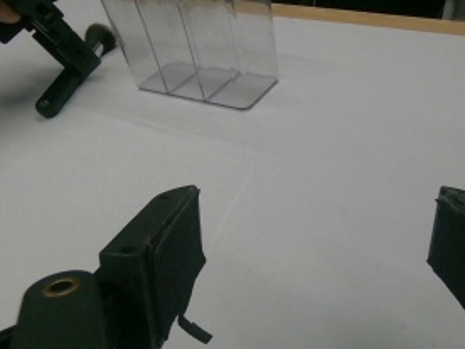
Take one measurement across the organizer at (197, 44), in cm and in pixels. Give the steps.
Physical span ≈ 13.0 cm
Opposite edges: (125, 54), (275, 54)
Span in pixels = 275 − 125 = 150 px
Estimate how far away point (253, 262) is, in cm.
19.6
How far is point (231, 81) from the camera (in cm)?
28.2
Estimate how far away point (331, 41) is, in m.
0.381
